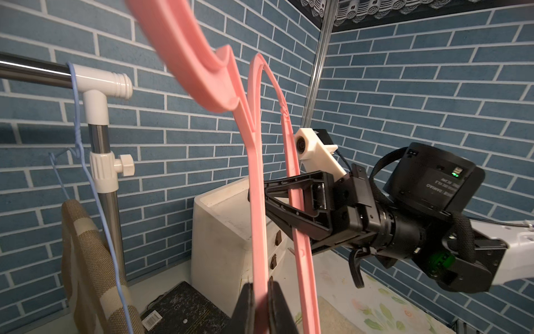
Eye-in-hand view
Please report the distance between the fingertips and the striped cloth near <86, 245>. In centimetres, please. 31.5
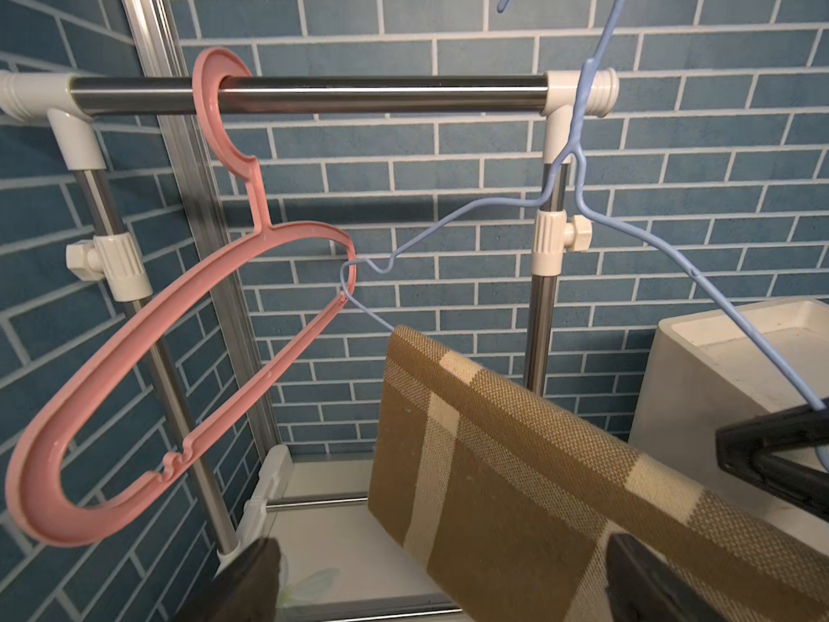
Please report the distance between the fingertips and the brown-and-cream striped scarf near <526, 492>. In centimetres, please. 15.2
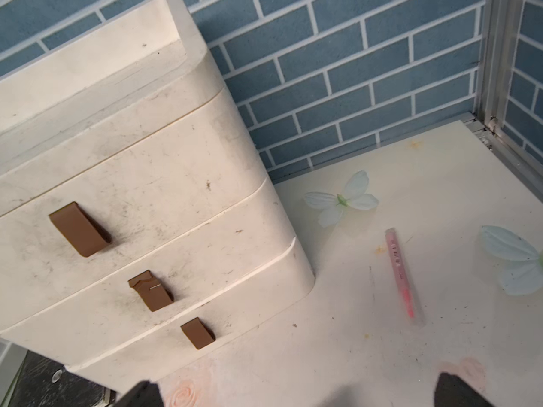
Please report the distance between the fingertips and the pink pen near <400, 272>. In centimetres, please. 25.8
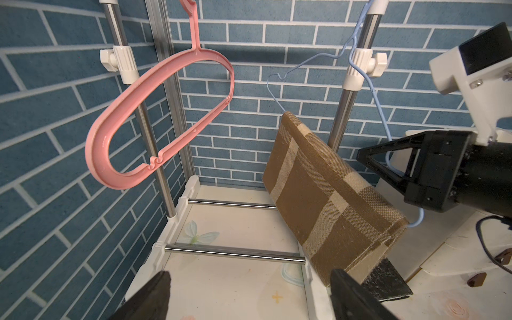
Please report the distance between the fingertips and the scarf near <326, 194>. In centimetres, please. 25.7
